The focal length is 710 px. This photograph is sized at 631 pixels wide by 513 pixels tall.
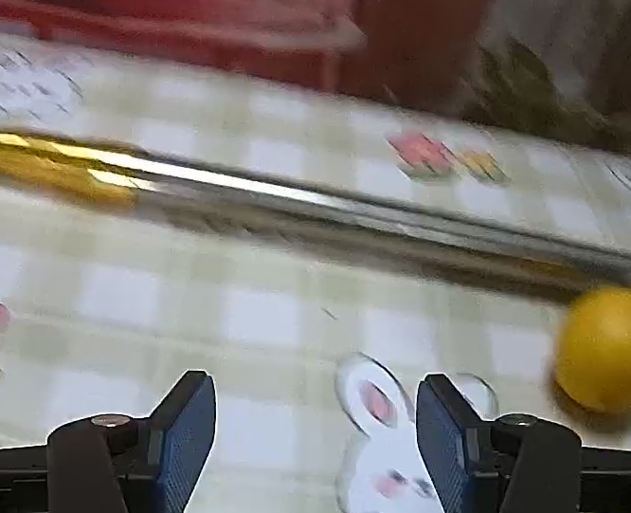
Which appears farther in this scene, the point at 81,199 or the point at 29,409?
the point at 81,199

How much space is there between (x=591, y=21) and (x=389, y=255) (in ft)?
1.403

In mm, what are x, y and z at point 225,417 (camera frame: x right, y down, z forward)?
(-37, 66, 283)

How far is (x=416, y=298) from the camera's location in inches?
14.00

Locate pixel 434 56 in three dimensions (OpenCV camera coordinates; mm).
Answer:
(116, -194, 667)

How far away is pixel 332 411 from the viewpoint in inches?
11.67

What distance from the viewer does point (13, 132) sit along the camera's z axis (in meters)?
0.339

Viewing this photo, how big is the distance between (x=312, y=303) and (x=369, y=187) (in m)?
0.105

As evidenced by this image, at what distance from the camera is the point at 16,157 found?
0.337 meters

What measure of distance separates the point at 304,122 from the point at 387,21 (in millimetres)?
245

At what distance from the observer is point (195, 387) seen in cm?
12.7

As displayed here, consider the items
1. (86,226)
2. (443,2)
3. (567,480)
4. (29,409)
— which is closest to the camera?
(567,480)

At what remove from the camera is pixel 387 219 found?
358 millimetres

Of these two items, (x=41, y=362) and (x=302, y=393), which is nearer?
(x=41, y=362)

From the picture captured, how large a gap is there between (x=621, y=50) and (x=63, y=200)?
1.894 feet

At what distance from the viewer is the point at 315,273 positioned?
13.84 inches

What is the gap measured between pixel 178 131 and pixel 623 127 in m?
0.532

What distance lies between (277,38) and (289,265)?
0.354 meters

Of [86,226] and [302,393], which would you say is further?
[86,226]

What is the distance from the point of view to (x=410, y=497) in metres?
0.273

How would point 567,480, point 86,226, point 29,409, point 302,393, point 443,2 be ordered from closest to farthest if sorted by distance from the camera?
1. point 567,480
2. point 29,409
3. point 302,393
4. point 86,226
5. point 443,2

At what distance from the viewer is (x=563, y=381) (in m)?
0.317

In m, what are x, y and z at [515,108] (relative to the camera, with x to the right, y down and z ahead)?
(0.210, -0.154, 0.712)
